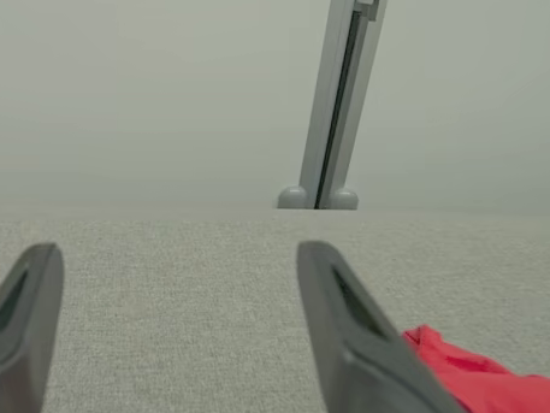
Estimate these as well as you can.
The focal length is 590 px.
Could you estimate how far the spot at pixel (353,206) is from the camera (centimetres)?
88.7 centimetres
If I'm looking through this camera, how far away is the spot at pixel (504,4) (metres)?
0.790 metres
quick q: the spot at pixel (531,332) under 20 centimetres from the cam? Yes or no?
no
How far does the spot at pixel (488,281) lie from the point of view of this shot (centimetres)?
41.7 centimetres
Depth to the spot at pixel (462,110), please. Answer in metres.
0.850 metres
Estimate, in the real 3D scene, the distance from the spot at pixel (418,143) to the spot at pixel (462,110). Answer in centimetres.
7.3 centimetres
